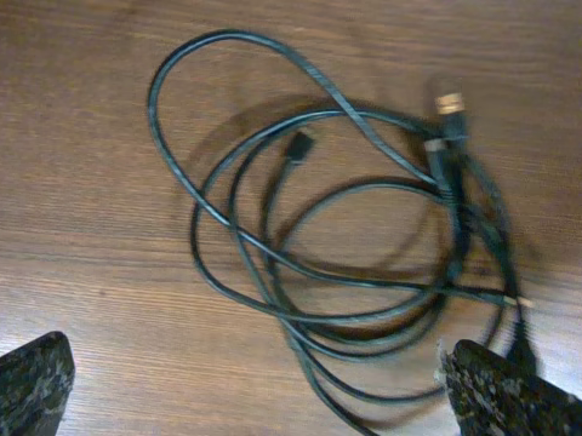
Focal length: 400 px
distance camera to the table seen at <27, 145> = 0.273 metres.
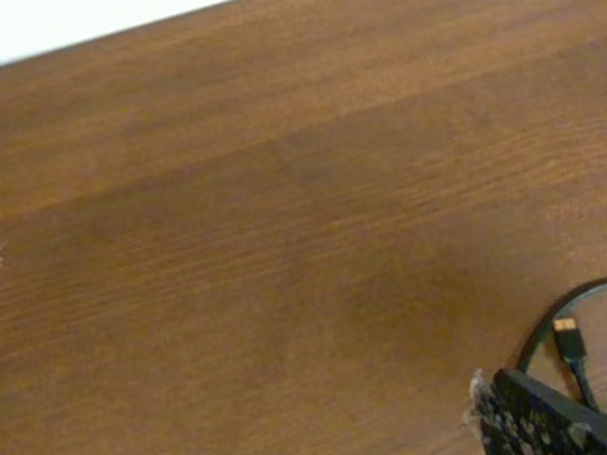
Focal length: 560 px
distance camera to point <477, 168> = 0.444 metres.
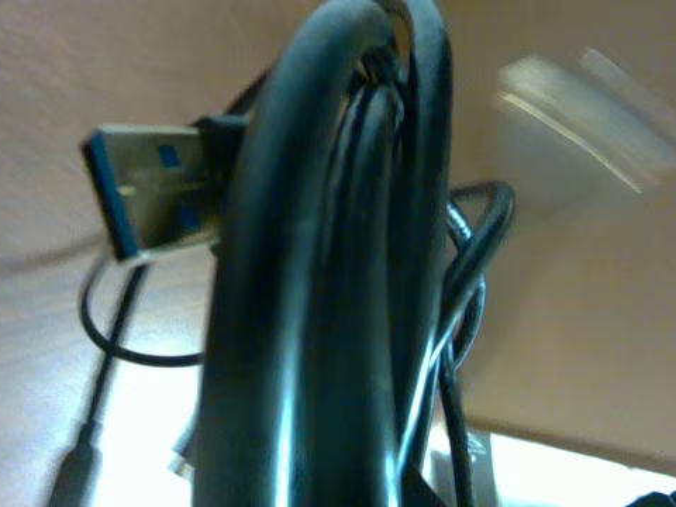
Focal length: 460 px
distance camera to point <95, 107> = 0.322 metres.
